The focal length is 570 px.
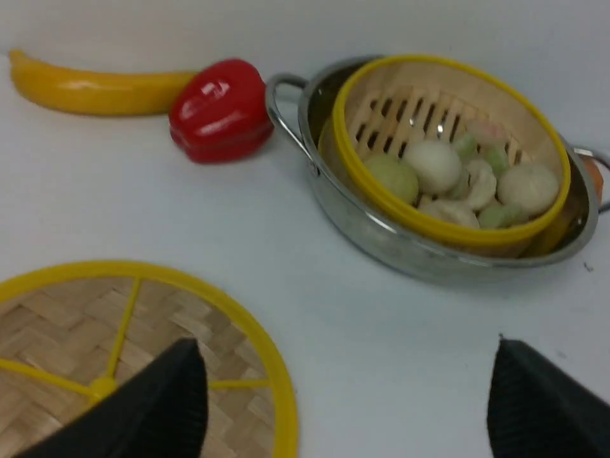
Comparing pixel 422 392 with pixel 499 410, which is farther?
pixel 422 392

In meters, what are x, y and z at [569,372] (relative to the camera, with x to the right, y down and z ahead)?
(0.228, 0.123, 0.482)

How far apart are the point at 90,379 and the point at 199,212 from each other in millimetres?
161

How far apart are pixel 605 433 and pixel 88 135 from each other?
0.447m

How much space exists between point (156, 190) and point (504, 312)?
29.3 centimetres

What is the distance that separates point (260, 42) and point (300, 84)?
0.095m

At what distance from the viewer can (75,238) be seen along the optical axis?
0.392m

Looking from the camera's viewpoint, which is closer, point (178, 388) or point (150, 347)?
point (178, 388)

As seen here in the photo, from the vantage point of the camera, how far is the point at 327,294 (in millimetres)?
421

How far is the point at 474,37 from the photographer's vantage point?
566 mm

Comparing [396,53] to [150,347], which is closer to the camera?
[150,347]

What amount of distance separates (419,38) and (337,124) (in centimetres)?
18.4

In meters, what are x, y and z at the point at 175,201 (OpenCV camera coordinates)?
(-0.097, -0.021, 0.439)

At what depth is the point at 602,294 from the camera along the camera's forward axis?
0.552 meters

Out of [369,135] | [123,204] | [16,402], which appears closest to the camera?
[16,402]

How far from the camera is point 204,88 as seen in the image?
0.446 m

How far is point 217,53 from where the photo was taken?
0.534m

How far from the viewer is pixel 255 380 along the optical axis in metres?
0.350

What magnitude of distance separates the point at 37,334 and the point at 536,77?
539 mm

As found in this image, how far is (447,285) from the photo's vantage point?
46.4cm

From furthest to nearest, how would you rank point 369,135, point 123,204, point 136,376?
point 369,135 > point 123,204 > point 136,376

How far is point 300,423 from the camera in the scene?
13.75 inches

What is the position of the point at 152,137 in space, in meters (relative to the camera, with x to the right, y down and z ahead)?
(-0.124, -0.075, 0.479)
